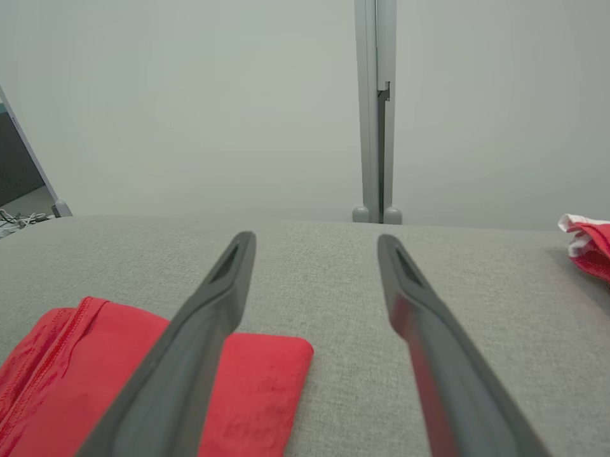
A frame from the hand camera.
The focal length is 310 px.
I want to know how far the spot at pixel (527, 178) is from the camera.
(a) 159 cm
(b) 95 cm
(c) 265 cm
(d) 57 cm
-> (d)
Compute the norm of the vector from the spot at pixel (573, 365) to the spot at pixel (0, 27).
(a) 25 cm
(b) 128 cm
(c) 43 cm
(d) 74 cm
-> (b)
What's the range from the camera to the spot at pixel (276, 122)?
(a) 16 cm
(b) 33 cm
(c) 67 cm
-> (c)
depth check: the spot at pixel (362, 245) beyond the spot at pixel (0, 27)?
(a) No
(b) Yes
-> (a)
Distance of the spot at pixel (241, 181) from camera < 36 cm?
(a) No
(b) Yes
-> (a)
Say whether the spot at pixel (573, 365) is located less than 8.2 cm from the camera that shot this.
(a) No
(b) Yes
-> (a)
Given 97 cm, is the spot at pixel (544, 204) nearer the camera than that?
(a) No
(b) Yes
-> (b)
